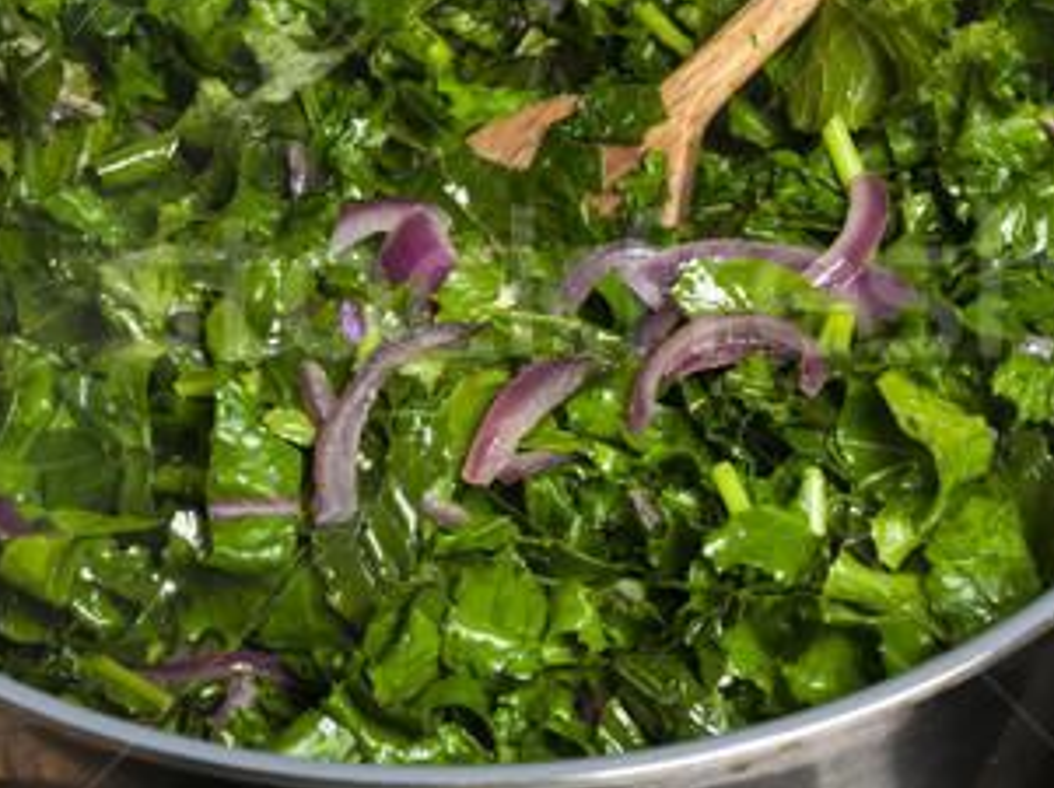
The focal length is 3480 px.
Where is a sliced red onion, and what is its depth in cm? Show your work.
Position in the image: (355, 418)
Edge pixels: (316, 523), (425, 327)
Size in pixels = √((425 − 316)² + (523 − 327)²) = 224 px
Physical size ≈ 3.8 cm
Distance = focal length × physical size ÷ size in pixels = 3480 × 3.8 ÷ 224 = 59.0 cm
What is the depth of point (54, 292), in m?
0.625
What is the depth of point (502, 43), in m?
0.679
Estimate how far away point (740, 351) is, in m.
0.600
